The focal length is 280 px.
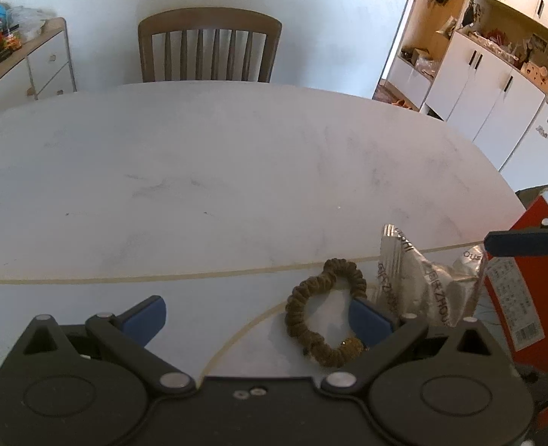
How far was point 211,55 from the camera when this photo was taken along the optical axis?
827 mm

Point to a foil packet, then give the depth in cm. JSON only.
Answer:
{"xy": [416, 281], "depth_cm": 15.5}

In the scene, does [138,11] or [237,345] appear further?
[138,11]

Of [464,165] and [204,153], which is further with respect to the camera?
[464,165]

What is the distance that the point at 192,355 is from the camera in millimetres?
151

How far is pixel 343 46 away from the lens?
0.969 m

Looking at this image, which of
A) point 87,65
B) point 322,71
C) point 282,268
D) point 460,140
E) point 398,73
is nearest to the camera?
point 282,268

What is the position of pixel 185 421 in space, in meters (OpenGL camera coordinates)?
(-0.017, -0.038, -0.043)

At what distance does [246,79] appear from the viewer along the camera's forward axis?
902 millimetres

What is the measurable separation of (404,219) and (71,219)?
0.304 metres

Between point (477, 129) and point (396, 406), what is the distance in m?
2.363

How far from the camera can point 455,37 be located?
1599 millimetres

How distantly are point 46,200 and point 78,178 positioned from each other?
0.038 metres

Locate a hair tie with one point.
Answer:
(323, 313)

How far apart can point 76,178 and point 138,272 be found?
0.128 metres

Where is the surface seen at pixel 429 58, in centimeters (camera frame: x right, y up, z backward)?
(150.7, 158.5, -207.7)

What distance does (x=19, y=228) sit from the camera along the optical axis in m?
0.172

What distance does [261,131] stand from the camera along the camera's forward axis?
30.3cm

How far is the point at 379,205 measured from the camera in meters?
0.264
